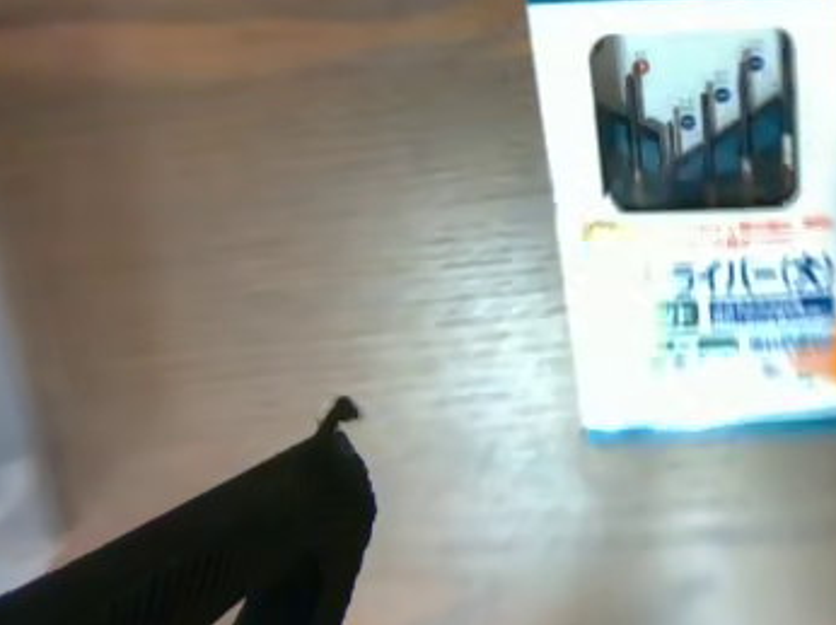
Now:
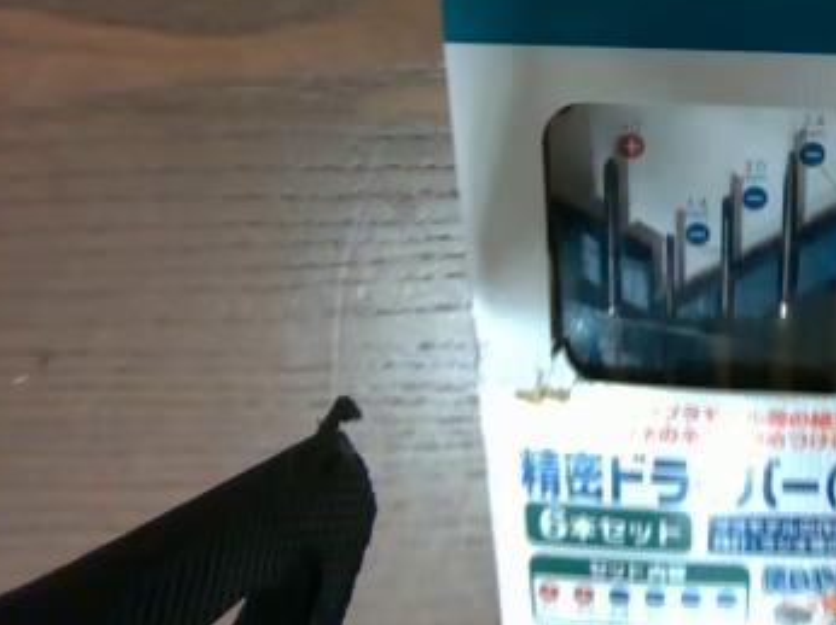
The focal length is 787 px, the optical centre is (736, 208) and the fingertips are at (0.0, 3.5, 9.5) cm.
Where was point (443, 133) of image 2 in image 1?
[529, 70]
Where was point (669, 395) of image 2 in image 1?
[677, 217]
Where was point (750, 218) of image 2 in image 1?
[720, 108]
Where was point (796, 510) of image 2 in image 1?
[763, 291]
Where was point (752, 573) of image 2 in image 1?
[741, 340]
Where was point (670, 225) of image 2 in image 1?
[670, 116]
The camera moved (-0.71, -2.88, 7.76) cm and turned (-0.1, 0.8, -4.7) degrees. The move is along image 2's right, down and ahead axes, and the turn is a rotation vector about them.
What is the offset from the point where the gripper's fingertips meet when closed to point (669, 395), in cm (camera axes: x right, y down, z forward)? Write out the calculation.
Same point in image 1: (677, 217)
Lens distortion: small
Without the rotation = (677, 217) rotated by (0.1, -0.8, 4.7) degrees = (665, 210)
Parallax in y = 210 - 395 = -185 px
Pixels from centre = 210 - 208 = 2 px
Depth = (focal length · move down - pixels from centre · move ahead) / parallax = (787 · (-2.88) - 2 · 7.76) / (-185) = (-2266.56 - 15.52) / (-185) = -2282.08 / (-185) = 12.3 cm
Right of the camera = (x - centre x) · depth / focal length = (669 - 736) · 12.3 / 787 = -1.0 cm
Down from the camera = (y - centre y) · depth / focal length = (395 - 208) · 12.3 / 787 = 2.9 cm
Offset = (right, down, depth) - fingertips = (-1.0, 2.9, 12.3) - (0.0, 3.5, 9.5) = (-1.0, -0.6, 2.8) cm
Between the fingers? no
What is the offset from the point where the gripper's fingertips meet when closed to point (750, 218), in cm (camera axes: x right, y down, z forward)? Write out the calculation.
Same point in image 1: (720, 108)
Lens distortion: small
Without the rotation = (720, 108) rotated by (0.1, -0.8, 4.7) degrees = (717, 105)
Parallax in y = 105 - 218 = -113 px
Pixels from centre = 105 - 208 = -103 px
Depth = (focal length · move down - pixels from centre · move ahead) / parallax = (787 · (-2.88) - (-103) · 7.76) / (-113) = (-2266.56 - (-799.28)) / (-113) = -1467.28 / (-113) = 13.0 cm
Right of the camera = (x - centre x) · depth / focal length = (750 - 736) · 13.0 / 787 = 0.2 cm
Down from the camera = (y - centre y) · depth / focal length = (218 - 208) · 13.0 / 787 = 0.2 cm
Offset = (right, down, depth) - fingertips = (0.2, 0.2, 13.0) - (0.0, 3.5, 9.5) = (0.2, -3.3, 3.5) cm
Between the fingers? no
